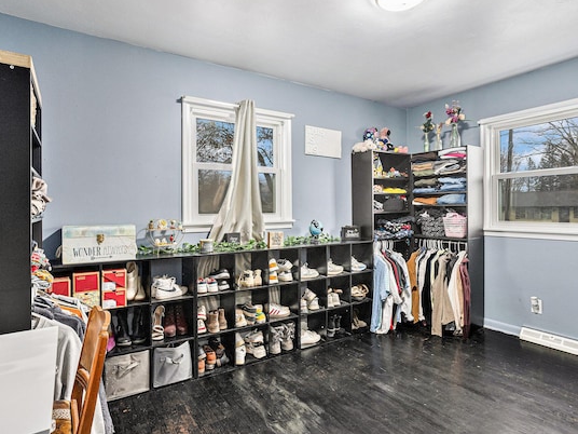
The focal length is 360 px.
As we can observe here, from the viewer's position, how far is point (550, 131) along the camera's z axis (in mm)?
3385

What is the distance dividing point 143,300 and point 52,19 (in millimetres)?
2017

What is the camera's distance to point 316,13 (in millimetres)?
2337

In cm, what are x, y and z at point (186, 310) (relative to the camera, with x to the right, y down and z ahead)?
(-80, 73, 276)

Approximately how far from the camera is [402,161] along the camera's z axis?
4274 millimetres

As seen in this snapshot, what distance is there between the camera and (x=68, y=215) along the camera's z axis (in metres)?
2.51

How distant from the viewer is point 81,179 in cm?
256

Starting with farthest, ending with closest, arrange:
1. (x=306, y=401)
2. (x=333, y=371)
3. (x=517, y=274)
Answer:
(x=517, y=274) > (x=333, y=371) > (x=306, y=401)

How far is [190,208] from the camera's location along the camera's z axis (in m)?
3.04

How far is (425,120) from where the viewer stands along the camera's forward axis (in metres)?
4.33

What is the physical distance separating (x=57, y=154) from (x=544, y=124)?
165 inches

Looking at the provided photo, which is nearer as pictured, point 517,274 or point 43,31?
point 43,31

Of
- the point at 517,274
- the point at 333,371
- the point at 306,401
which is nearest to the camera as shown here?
the point at 306,401

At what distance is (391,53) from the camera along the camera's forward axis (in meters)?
2.97

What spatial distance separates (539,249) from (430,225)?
1002mm

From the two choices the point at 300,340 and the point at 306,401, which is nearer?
the point at 306,401

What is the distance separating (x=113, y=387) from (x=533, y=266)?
12.1ft

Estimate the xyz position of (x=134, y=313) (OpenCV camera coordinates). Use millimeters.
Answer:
(-1171, 731, 2680)

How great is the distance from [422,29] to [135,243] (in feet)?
8.31

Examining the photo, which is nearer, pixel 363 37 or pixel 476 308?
pixel 363 37

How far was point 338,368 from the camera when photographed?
282 cm

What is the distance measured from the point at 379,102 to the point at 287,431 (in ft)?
11.8

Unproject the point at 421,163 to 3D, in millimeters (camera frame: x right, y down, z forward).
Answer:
(1495, -603, 4049)
